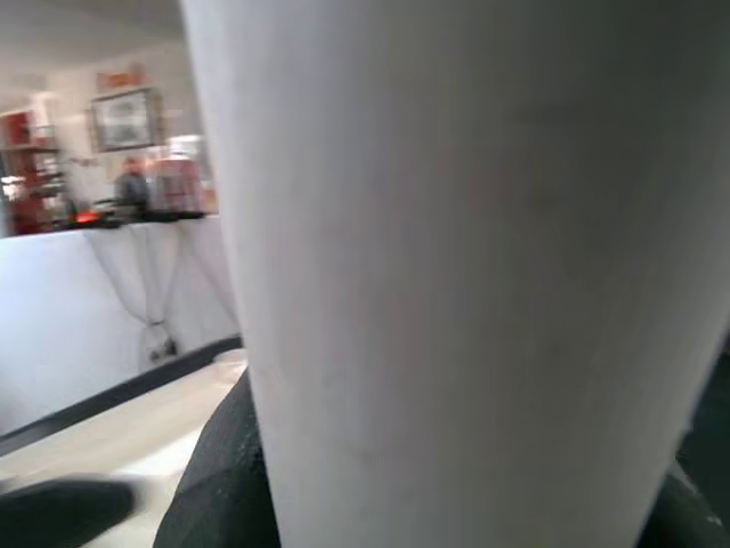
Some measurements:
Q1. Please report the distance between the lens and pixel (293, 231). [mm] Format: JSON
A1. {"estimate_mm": 49}

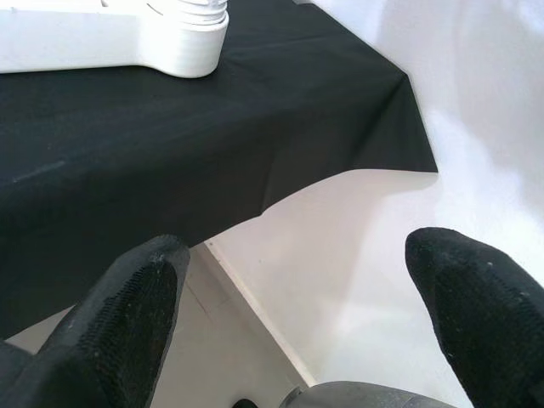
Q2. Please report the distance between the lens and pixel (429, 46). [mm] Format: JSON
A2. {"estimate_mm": 345}

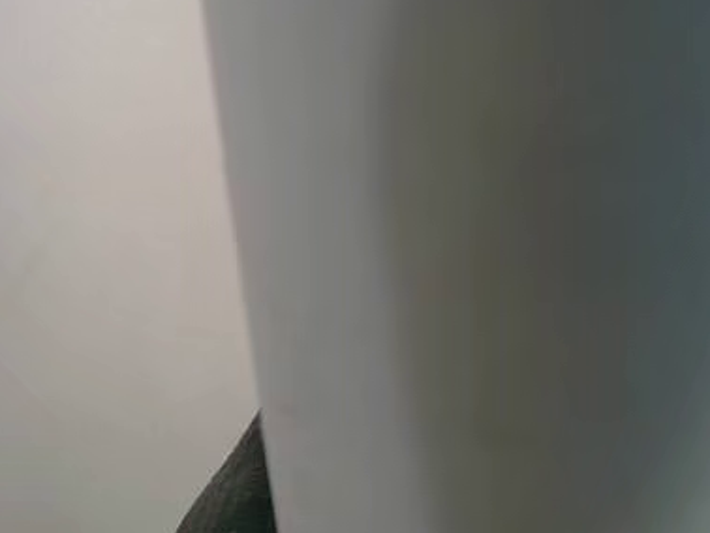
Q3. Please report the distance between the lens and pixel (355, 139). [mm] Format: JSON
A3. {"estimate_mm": 59}

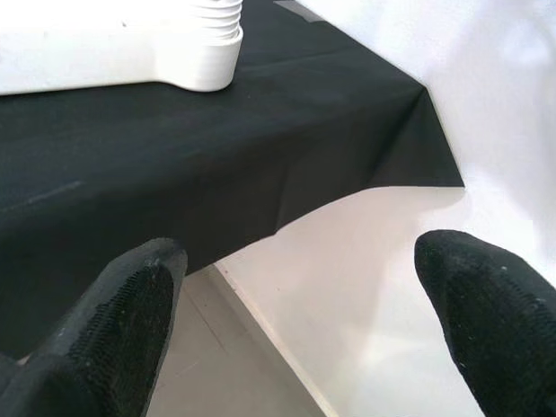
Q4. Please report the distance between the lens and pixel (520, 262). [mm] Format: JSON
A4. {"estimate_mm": 75}

